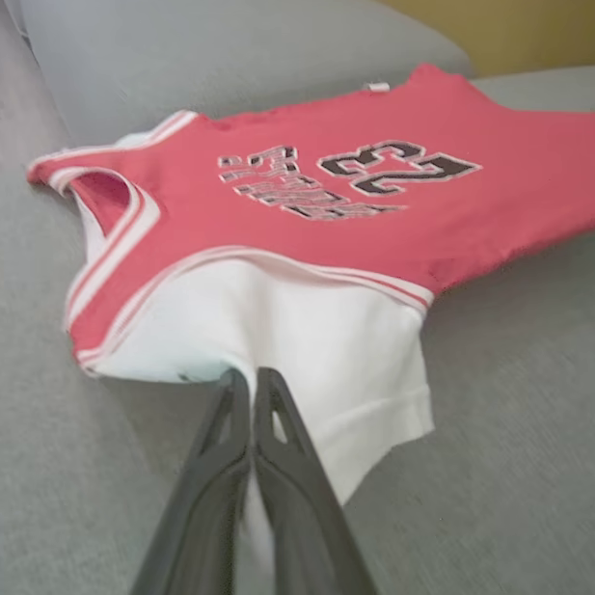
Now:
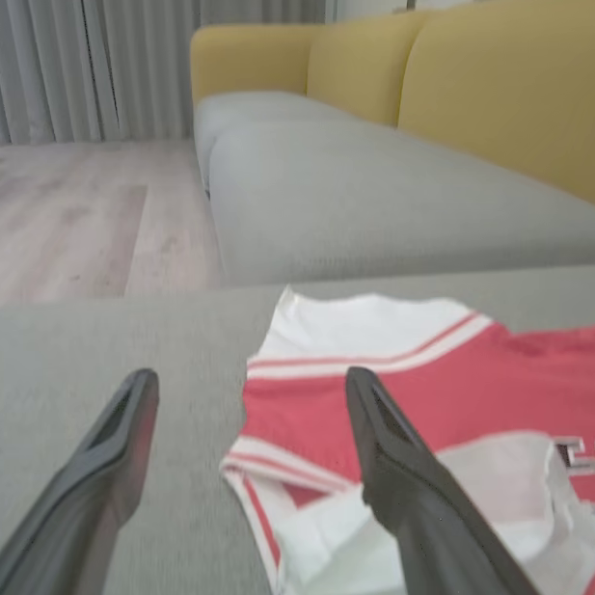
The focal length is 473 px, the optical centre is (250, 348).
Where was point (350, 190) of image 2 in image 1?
[191, 25]
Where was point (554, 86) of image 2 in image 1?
out of view
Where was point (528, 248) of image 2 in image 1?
[369, 74]
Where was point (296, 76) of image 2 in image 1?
out of view
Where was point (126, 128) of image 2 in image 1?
out of view
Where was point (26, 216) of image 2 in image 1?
out of view
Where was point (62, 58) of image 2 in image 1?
out of view
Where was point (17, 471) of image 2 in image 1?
out of view
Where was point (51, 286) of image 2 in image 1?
out of view
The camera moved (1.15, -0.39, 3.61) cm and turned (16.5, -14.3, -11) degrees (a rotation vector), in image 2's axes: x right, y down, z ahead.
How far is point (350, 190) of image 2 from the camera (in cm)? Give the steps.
In image 1: (191, 25)
Lens distortion: too large to triangulate
Depth by eye ≈ 71.1 cm
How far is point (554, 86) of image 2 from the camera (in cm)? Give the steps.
In image 1: out of view, so can't triangulate
Depth by eye ≈ 85.1 cm
